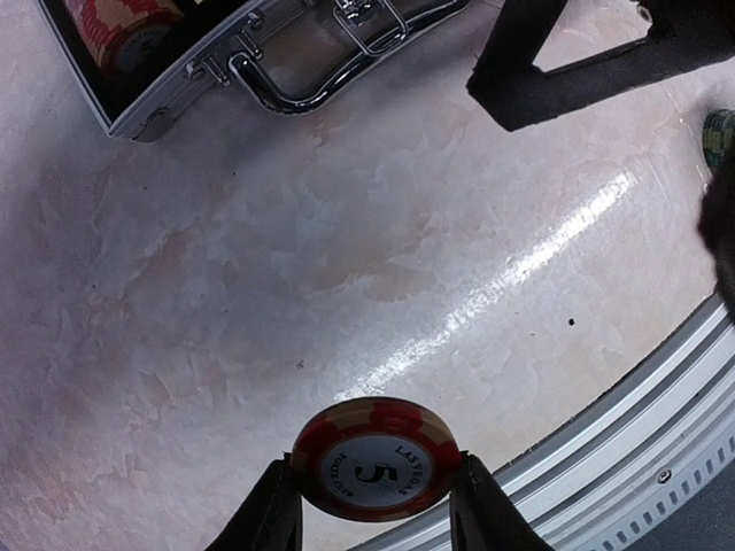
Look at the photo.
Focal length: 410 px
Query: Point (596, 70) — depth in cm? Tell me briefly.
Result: 7.3 cm from the camera.
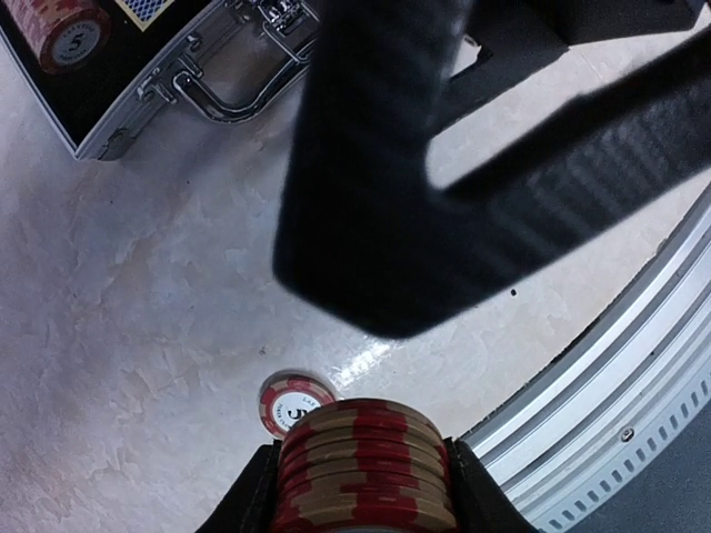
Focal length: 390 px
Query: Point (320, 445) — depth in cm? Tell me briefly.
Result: 7.4 cm from the camera.
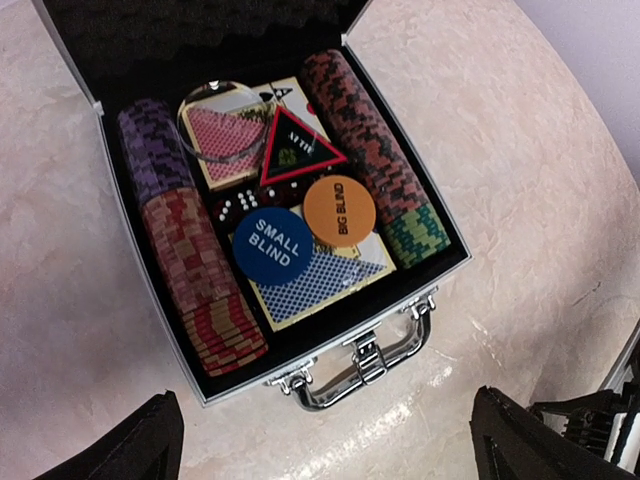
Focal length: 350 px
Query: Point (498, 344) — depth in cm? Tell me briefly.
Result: 26.3 cm from the camera.
